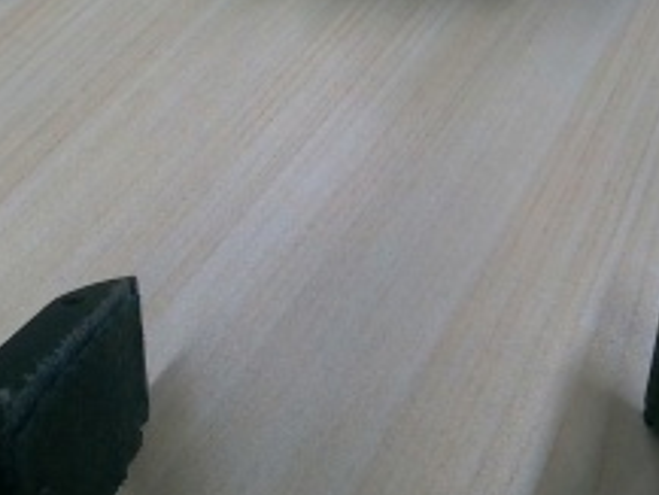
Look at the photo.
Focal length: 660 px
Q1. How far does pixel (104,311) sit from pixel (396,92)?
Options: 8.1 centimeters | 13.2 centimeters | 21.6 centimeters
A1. 8.1 centimeters

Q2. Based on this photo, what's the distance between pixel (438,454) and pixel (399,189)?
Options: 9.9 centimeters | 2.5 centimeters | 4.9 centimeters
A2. 4.9 centimeters

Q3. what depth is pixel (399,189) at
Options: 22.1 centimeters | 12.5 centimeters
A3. 12.5 centimeters

